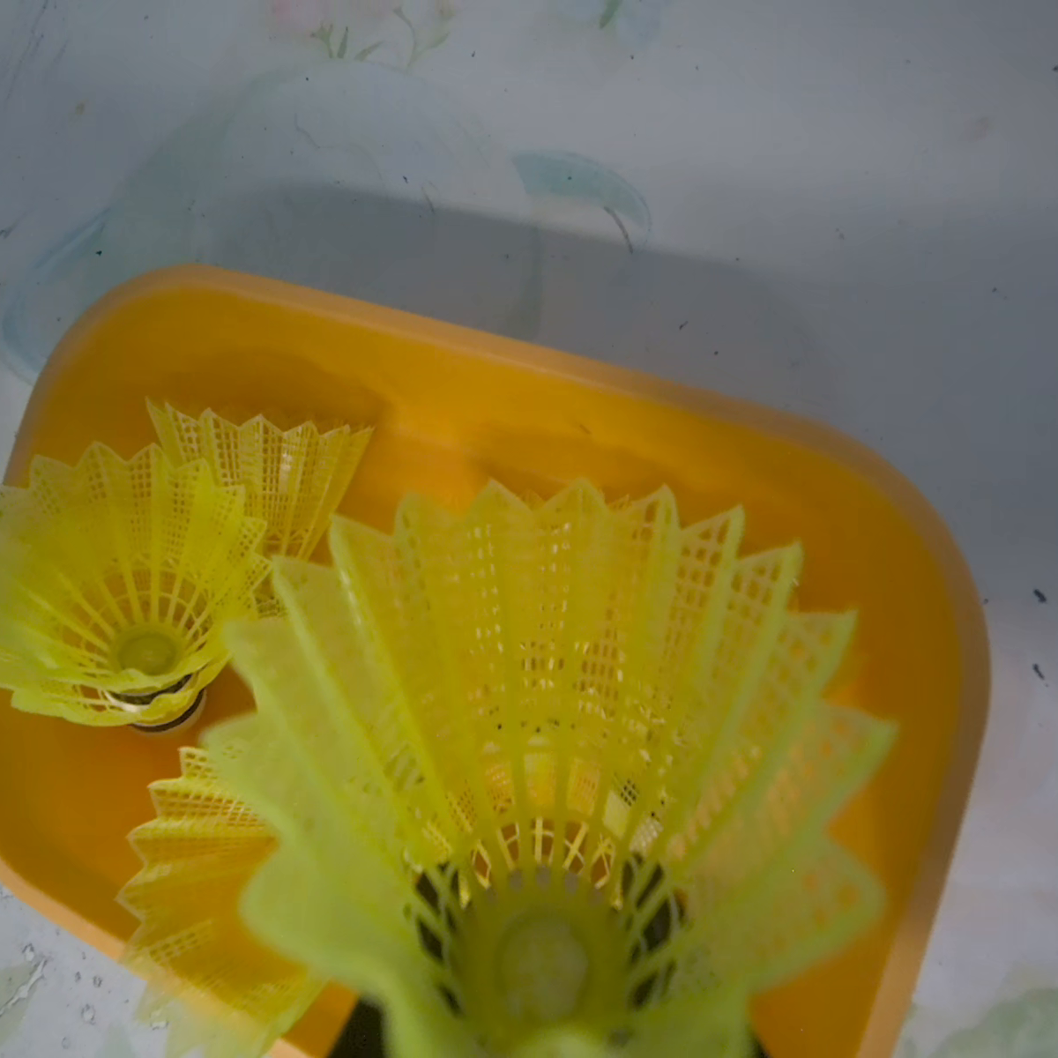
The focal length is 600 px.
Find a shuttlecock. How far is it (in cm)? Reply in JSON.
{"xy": [116, 560], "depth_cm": 16.6}
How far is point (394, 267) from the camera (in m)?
0.228
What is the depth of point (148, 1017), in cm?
22.4
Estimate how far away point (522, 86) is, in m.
0.223
